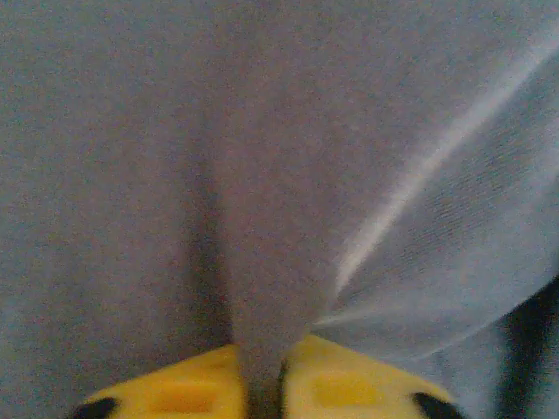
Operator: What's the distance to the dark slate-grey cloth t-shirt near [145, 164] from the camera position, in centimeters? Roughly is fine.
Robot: approximately 9cm
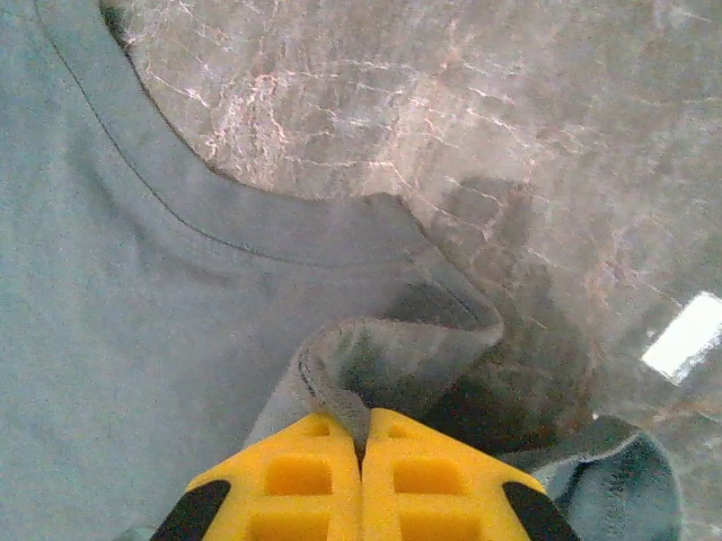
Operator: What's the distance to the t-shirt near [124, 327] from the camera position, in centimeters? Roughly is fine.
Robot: approximately 20cm
